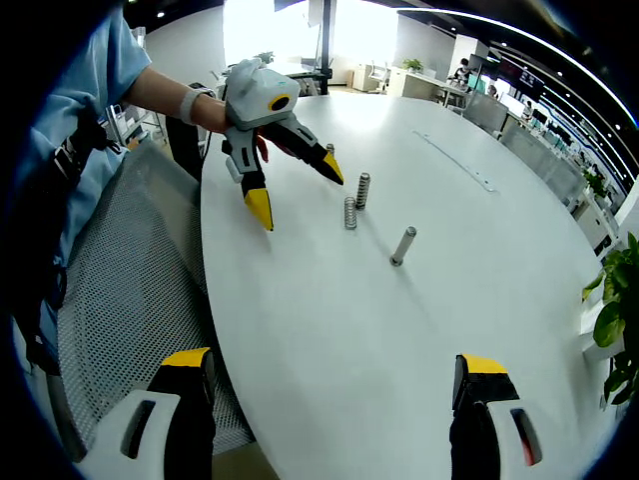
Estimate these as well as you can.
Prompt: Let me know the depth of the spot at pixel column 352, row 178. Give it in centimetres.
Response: Depth: 35.0 centimetres.

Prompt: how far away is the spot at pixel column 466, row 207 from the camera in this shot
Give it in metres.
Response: I'd say 0.332 metres.

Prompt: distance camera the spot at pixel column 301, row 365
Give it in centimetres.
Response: About 18.6 centimetres from the camera.

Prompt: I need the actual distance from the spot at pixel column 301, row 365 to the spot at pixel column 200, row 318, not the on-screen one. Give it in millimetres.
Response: Around 146 millimetres.

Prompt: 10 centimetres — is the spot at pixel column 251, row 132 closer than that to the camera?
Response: Nope

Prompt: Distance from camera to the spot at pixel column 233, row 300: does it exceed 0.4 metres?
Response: Nope

